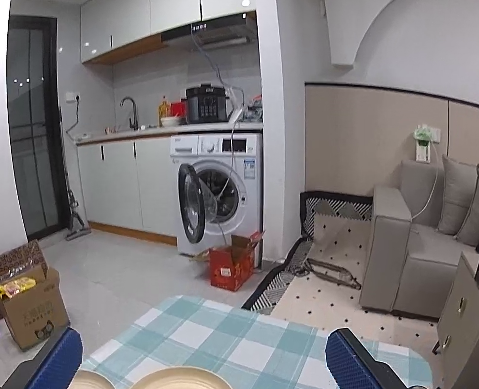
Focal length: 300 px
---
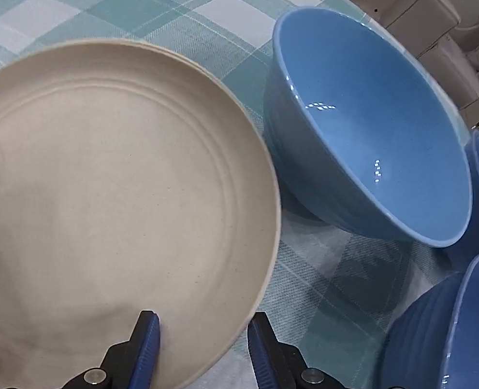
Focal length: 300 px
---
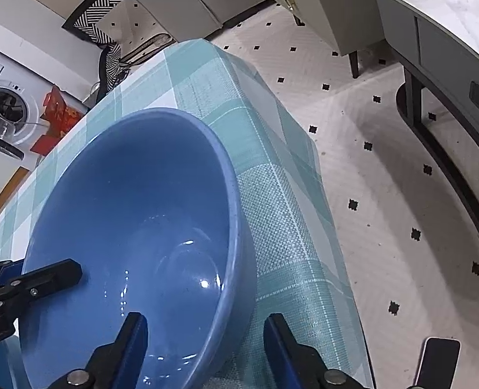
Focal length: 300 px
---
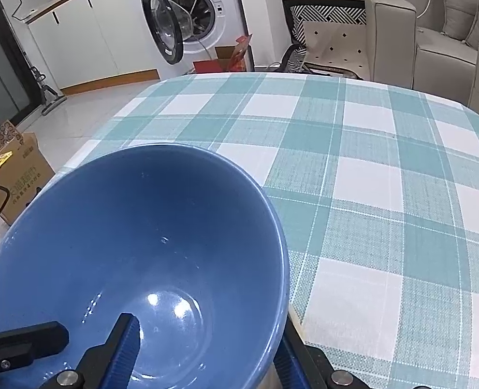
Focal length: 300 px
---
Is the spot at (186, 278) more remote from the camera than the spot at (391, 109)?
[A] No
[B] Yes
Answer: A
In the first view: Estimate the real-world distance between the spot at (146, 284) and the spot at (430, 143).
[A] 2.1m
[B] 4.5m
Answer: A
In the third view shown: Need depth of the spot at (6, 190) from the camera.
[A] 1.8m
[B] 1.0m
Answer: A
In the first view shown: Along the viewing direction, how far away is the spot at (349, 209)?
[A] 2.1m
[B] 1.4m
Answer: A
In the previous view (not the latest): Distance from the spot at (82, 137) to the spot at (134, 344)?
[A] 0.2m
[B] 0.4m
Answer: B
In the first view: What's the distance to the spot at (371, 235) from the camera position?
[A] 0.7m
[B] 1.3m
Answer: B
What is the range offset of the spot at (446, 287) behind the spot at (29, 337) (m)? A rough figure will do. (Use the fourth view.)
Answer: 0.1m
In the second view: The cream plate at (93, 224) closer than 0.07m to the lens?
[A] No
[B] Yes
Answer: A
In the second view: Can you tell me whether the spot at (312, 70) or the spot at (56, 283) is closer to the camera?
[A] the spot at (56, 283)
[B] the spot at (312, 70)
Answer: A
